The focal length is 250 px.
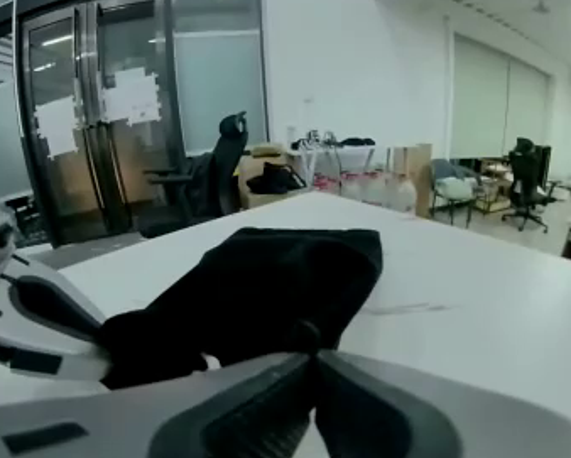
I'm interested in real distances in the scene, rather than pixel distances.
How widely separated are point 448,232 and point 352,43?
2645 mm

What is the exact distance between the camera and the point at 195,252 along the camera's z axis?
1.371 feet

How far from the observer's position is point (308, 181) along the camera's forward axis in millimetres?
1953

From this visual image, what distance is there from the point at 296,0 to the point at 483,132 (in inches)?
128.75

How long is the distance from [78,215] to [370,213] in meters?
3.22

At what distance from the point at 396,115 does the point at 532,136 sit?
3507mm

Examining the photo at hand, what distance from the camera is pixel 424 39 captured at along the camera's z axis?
230.4 cm

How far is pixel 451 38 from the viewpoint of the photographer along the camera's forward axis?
2315 millimetres

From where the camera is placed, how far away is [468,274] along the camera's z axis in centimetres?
28.4

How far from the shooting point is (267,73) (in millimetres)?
2252

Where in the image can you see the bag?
[266,271]

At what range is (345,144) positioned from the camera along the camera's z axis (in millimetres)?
2181

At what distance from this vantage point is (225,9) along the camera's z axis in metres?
2.09

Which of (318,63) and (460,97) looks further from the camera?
(460,97)

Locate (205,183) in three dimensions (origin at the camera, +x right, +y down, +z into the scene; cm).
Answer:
(-50.3, -28.1, 156.3)

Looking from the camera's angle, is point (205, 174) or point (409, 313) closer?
point (409, 313)

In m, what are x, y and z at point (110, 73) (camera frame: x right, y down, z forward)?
(-1.733, -1.478, 2.034)

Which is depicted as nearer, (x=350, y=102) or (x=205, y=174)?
(x=205, y=174)
